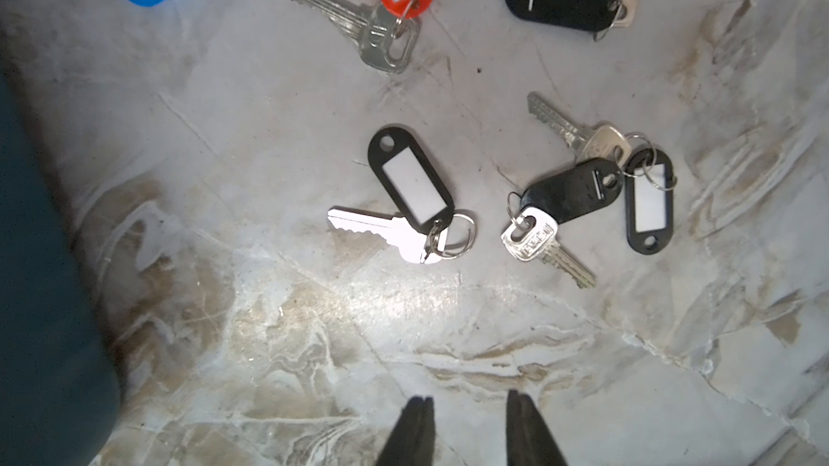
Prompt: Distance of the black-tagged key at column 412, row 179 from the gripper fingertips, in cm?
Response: 9.5

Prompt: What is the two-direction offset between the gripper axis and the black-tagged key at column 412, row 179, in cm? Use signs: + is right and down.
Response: [-2.7, -2.1]

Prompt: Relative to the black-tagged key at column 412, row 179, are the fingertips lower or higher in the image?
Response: lower

